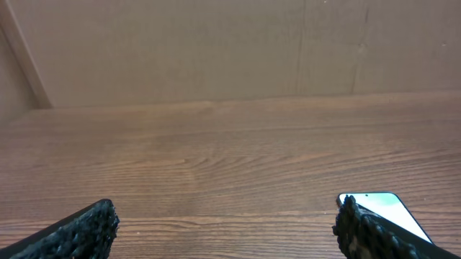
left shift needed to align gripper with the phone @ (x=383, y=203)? no
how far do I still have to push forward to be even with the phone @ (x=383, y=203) 14.9 cm
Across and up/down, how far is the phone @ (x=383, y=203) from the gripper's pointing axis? 19.0 cm to the right, then 13.7 cm down
